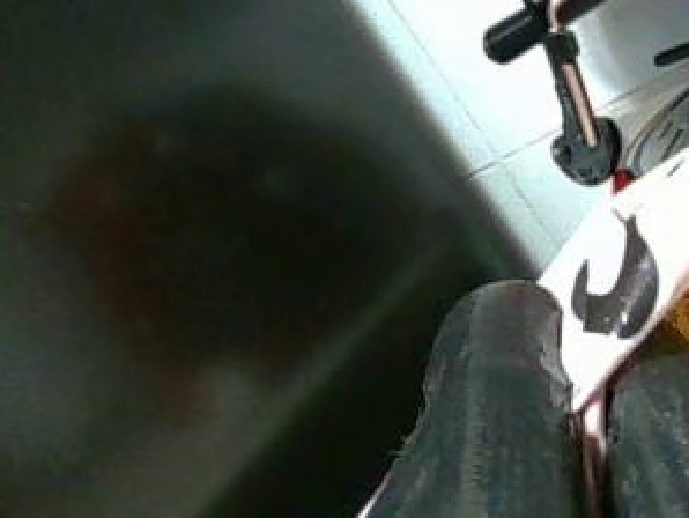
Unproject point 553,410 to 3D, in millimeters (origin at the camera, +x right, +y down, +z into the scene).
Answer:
(16, 12, 69)

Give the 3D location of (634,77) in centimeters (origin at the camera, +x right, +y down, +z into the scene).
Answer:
(23.9, -15.0, 73.4)

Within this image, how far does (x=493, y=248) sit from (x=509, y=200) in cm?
5.1

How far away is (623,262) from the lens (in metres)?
0.076

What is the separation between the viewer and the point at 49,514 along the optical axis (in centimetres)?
55.5

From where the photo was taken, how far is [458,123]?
2.812ft

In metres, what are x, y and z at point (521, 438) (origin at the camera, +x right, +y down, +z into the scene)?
(0.013, 0.013, 0.065)

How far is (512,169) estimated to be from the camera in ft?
2.765

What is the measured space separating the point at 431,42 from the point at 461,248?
0.188 metres

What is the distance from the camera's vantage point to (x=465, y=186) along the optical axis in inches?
33.67

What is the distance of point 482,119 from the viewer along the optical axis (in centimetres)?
84.1

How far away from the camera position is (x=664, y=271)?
0.074 m

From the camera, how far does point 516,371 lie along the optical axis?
72 mm

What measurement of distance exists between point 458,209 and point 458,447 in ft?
2.577

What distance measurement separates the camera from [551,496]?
62 millimetres
